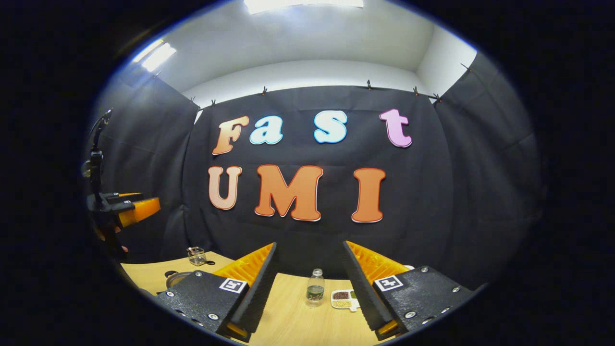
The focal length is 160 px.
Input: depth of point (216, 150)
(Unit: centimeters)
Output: 92.7
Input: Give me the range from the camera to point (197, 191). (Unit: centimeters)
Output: 92.4
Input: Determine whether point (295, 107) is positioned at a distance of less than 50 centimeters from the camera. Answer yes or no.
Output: no
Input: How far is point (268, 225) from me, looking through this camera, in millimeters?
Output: 819
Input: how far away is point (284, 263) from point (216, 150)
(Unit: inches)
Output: 36.1
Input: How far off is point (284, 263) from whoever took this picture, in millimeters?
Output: 782
